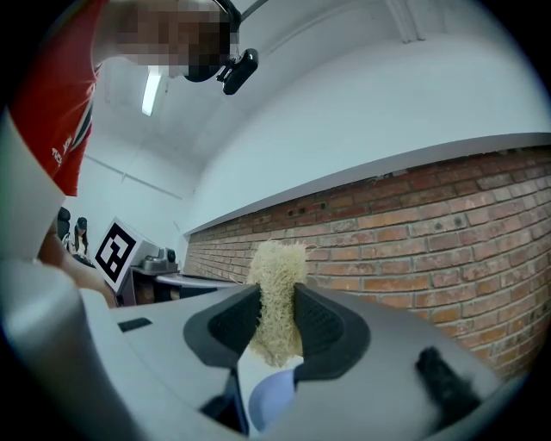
Do you see a sponge anywhere?

yes

